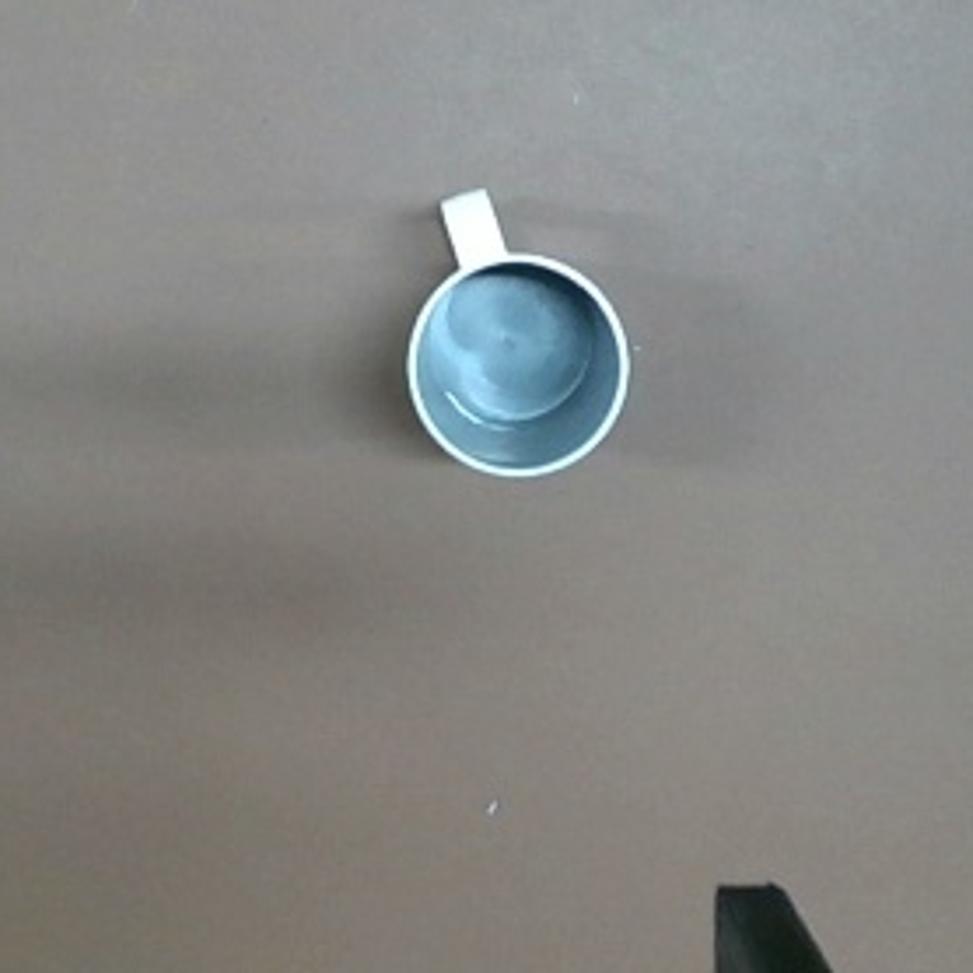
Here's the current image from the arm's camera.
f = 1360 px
- gripper opening for the cup near [516, 344]: 9.7 centimeters.
